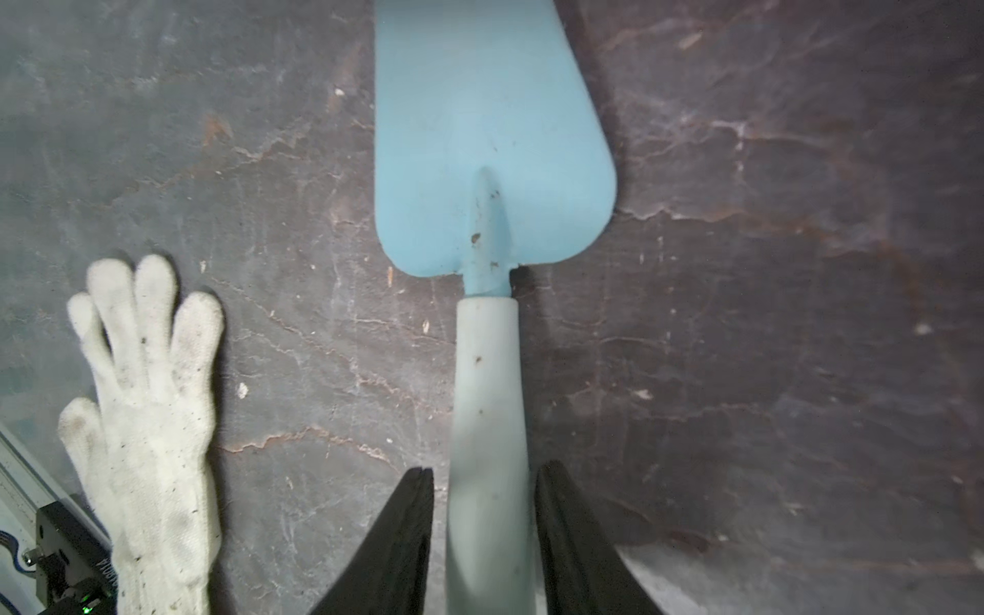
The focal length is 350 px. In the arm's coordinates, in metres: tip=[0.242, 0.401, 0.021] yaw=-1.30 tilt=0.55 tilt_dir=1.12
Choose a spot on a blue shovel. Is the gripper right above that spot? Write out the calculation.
Blue shovel: pixel (497, 169)
Spot straight below the gripper: (502, 470)
Gap right in the picture ≈ 0.001 m
Gap up in the picture ≈ 0.082 m
Picture right, in the arm's axes = (cos(yaw), sin(yaw)) = (cos(-1.30), sin(-1.30)) = (0.267, -0.964)
Picture up, in the arm's axes = (-sin(yaw), cos(yaw)) = (0.964, 0.267)
Move = gap right · picture right + gap up · picture up = 0.001 · (0.267, -0.964) + 0.082 · (0.964, 0.267) = (0.079, 0.021) m
New position = tip + move = (0.242, 0.401) + (0.079, 0.021) = (0.321, 0.422) m
Length of the move = √(0.079² + 0.021²) = 0.082 m
Lined up (within 0.02 m)? 0.082 ≥ 0.02, so no
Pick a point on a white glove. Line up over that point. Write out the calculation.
White glove: pixel (135, 441)
Spot straight below the gripper: (502, 470)
Gap right in the picture ≈ -0.213 m
Gap up in the picture ≈ -0.034 m (as if seen from straight overhead; perspective puts the point's pixel above the landing spot)
Picture right, in the arm's axes = (cos(yaw), sin(yaw)) = (cos(-1.30), sin(-1.30)) = (0.267, -0.964)
Picture up, in the arm's axes = (-sin(yaw), cos(yaw)) = (0.964, 0.267)
Move = gap right · picture right + gap up · picture up = -0.213 · (0.267, -0.964) + (-0.034) · (0.964, 0.267) = (-0.090, 0.196) m
New position = tip + move = (0.242, 0.401) + (-0.090, 0.196) = (0.152, 0.597) m
Length of the move = √((-0.090)² + 0.196²) = 0.216 m
Lined up already (within 0.02 m)? 0.216 ≥ 0.02, so no
